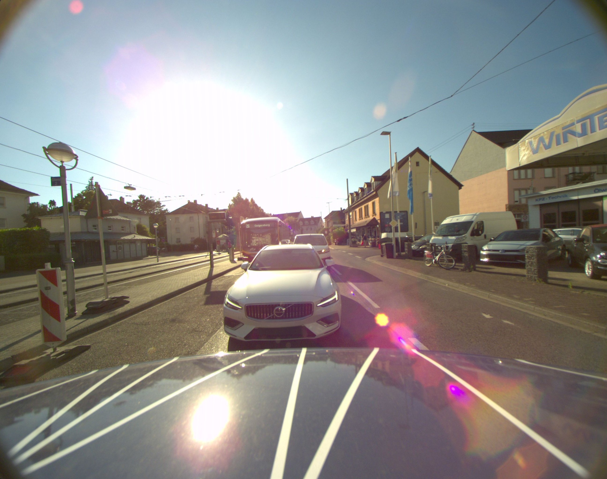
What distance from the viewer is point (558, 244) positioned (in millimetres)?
8979

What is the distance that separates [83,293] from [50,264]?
18.0 metres

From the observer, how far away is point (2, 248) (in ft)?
61.3

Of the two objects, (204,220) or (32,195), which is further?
(204,220)

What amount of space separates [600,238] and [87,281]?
70.5 feet

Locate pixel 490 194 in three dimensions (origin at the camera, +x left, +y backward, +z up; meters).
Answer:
(-27.75, -31.82, 7.04)

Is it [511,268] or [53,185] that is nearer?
[53,185]

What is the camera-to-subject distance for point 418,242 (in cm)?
1439

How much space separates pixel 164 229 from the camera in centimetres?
6658

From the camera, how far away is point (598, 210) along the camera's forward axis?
13.2 meters

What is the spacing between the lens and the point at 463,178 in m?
36.8

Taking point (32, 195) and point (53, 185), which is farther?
point (32, 195)

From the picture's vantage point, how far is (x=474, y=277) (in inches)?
303

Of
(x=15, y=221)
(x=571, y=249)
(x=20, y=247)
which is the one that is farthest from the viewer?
(x=15, y=221)

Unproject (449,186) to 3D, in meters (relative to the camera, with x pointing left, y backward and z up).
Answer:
(-19.70, -29.05, 7.50)

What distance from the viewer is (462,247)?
1025cm

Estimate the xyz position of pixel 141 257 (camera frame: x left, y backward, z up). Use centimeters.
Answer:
(2288, -2981, -224)

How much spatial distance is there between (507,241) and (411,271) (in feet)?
16.5

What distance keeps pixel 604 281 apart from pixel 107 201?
82521mm

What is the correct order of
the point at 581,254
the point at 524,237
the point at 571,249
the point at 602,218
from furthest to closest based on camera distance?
the point at 602,218, the point at 524,237, the point at 571,249, the point at 581,254

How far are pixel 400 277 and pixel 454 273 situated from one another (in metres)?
2.03

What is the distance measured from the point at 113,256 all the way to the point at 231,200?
34.0m

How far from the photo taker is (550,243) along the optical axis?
28.5 ft
